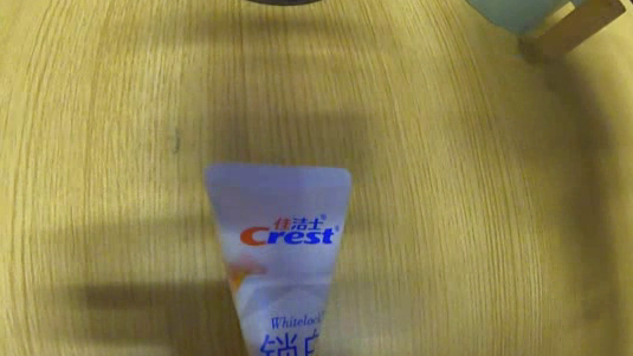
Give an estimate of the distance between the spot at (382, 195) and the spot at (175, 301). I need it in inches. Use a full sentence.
From the spot at (382, 195) to the spot at (175, 301) it is 4.3 in.
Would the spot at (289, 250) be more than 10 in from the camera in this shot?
no
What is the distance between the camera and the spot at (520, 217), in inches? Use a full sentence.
In camera coordinates, the spot at (520, 217) has a depth of 7.7 in.
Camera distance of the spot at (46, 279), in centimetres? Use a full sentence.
The distance from the camera to the spot at (46, 279) is 12.9 cm.
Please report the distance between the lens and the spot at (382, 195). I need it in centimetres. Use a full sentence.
The spot at (382, 195) sits 18.1 cm from the camera.
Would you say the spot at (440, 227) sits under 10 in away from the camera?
yes
